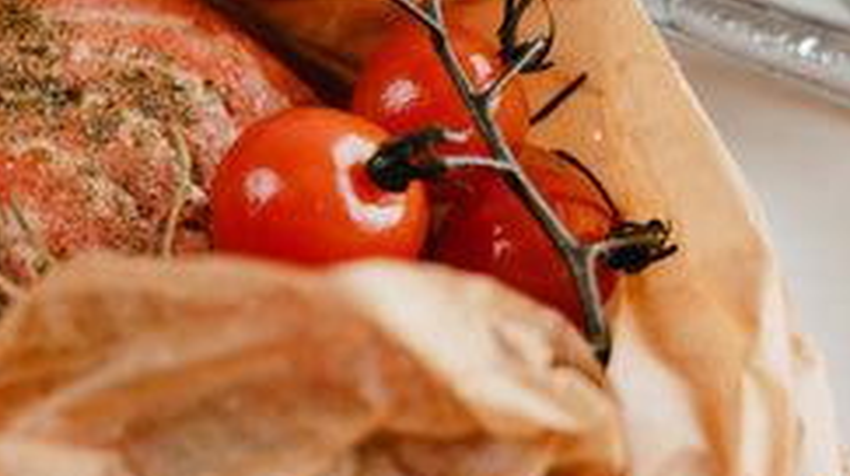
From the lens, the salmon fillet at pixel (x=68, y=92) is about 0.371 m away.
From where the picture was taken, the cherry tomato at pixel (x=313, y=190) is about 0.333 m away.
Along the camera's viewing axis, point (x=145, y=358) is 0.293 m out.
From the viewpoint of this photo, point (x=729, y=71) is 0.415 m away.
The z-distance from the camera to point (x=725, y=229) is 0.331 m.
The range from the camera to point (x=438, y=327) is 0.292 m.
